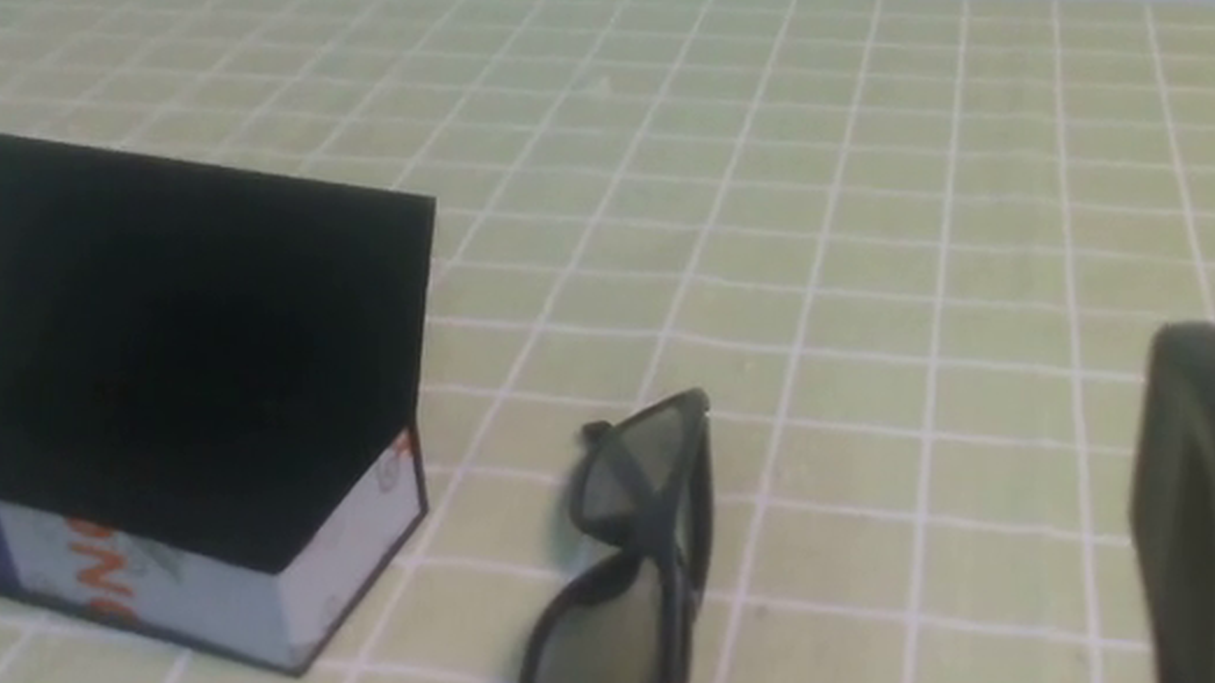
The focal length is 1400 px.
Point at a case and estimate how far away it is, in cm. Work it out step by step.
Location: (191, 382)
Edges: (198, 647), (207, 167)
Size in the image = sqrt((207 - 198)**2 + (647 - 167)**2) = 480 px
Actual size ~ 13.6 cm
Distance = focal length * actual size / size in the image = 1400 * 13.6 / 480 = 39.7 cm
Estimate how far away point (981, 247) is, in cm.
57.4
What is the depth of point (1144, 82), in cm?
71.1
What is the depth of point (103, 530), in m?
0.382
